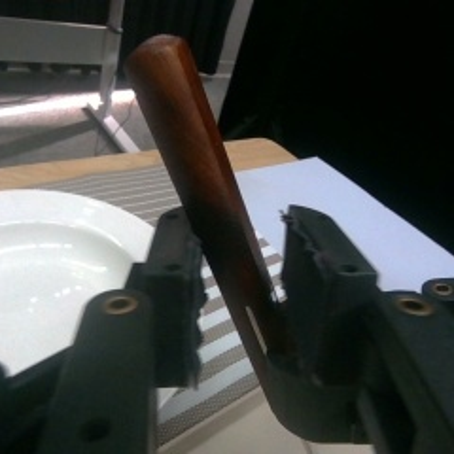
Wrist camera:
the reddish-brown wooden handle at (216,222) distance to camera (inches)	4.3
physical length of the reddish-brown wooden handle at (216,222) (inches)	3.5
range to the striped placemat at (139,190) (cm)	43.4
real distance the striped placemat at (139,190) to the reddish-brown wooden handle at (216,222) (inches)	13.2
